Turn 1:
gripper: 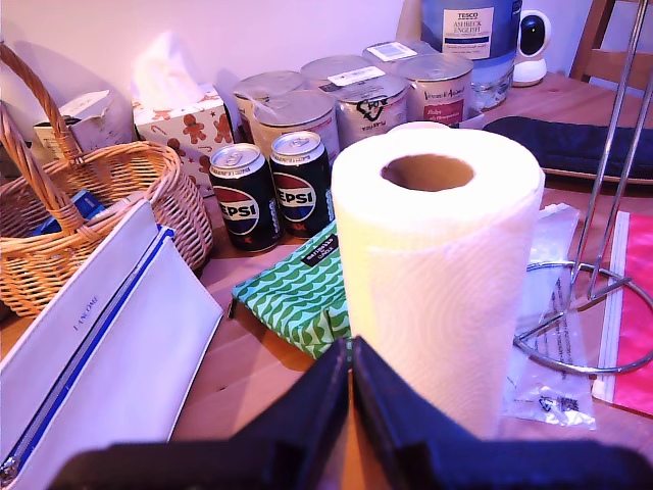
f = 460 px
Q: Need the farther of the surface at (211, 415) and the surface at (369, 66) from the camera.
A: Probably the surface at (369, 66).
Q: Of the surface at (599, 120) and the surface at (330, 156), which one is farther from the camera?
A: The surface at (599, 120) is the more distant one.
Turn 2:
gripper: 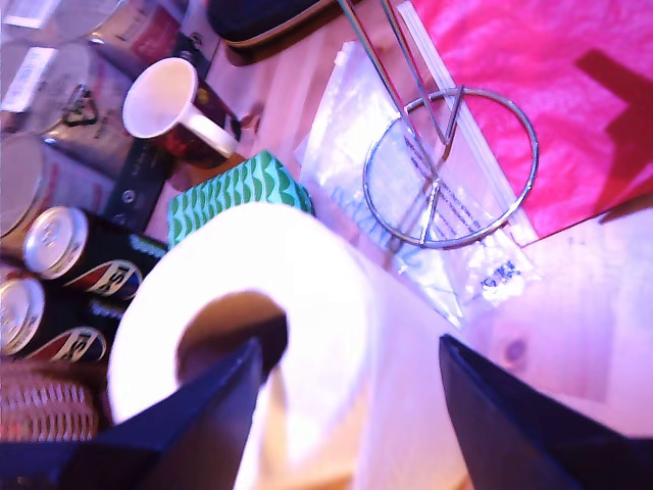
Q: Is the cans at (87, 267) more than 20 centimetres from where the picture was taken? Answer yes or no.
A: yes
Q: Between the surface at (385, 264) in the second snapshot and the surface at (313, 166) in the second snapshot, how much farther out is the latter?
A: I'd say 5.8 centimetres.
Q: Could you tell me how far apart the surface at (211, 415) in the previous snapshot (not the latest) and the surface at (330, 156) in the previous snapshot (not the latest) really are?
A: approx 30.4 centimetres
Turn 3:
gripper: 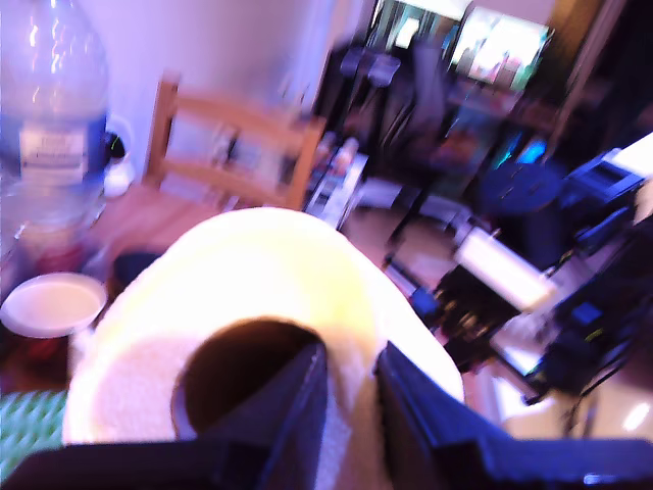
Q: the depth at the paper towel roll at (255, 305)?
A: I'd say 12.4 centimetres.
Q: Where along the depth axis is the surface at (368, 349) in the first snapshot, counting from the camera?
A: Depth: 12.0 centimetres.
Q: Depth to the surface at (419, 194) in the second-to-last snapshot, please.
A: Roughly 37.1 centimetres.
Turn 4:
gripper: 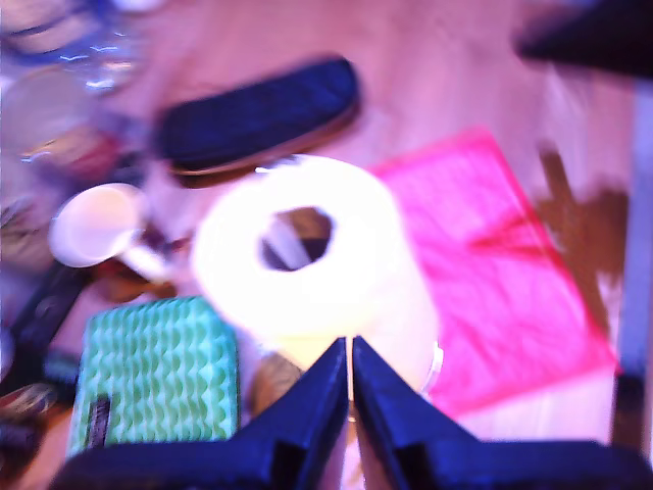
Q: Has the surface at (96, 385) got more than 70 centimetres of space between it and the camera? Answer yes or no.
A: no
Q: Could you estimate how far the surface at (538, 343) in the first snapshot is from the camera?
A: The depth is 38.1 centimetres.
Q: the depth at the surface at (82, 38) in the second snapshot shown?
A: About 42.9 centimetres.
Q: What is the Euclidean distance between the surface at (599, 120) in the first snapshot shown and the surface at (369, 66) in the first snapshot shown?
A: My estimate is 32.8 centimetres.
